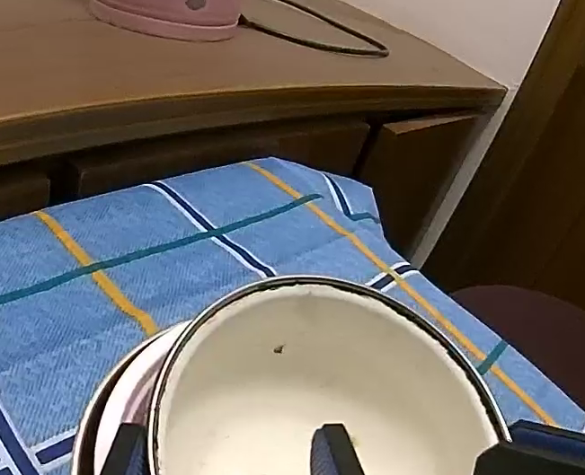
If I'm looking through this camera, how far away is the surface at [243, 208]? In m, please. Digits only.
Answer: 0.343
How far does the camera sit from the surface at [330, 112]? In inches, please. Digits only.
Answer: 19.0
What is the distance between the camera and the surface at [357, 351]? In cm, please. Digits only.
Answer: 17.3
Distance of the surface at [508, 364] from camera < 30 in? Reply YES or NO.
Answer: YES.
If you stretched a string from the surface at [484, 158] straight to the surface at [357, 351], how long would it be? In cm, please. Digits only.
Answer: 75.9
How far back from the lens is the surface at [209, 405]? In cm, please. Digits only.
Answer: 15.6
